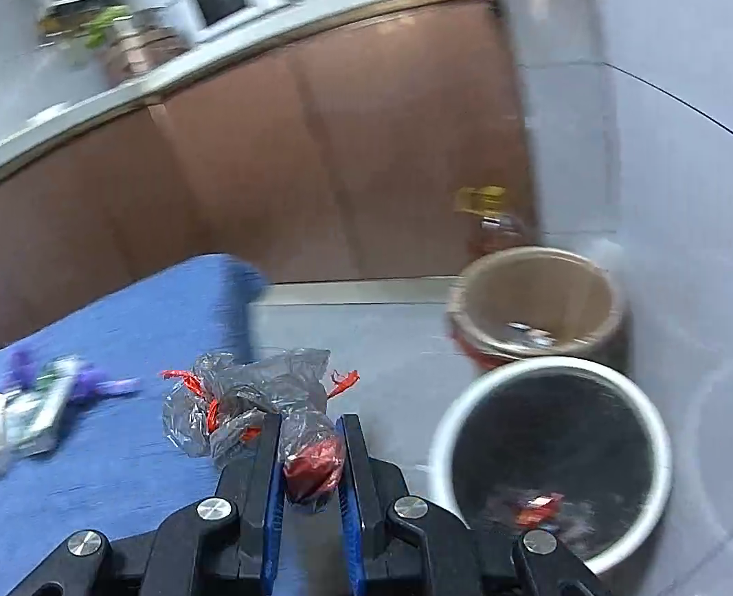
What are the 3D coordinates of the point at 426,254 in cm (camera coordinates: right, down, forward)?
(14.8, -10.8, 103.7)

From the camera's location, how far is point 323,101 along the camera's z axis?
0.870m

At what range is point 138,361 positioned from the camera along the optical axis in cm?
39.2

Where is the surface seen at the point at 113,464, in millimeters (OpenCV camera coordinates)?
(-199, 133, 275)

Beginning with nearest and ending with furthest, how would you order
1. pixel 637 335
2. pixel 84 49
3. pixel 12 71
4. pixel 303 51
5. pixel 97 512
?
1. pixel 97 512
2. pixel 637 335
3. pixel 303 51
4. pixel 12 71
5. pixel 84 49

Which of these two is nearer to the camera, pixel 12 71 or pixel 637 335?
pixel 637 335

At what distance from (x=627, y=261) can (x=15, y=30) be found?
1.925 meters

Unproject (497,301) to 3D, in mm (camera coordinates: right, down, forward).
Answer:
(237, 4, 741)

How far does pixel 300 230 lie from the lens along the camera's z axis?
3.623ft

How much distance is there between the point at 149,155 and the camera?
977 mm

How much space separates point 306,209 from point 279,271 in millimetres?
243

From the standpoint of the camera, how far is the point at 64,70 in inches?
44.87

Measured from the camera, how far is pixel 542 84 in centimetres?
56.8

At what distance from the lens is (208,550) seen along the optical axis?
0.204 ft

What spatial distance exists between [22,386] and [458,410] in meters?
0.502

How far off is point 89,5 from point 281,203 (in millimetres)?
1234

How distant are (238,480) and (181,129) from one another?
1.145m

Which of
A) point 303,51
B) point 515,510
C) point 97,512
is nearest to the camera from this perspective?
point 97,512

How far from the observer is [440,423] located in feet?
2.637

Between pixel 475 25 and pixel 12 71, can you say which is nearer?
pixel 475 25

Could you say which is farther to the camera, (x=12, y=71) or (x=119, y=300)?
(x=12, y=71)

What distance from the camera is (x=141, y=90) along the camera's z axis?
92.3 centimetres

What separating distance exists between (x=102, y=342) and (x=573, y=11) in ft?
2.662
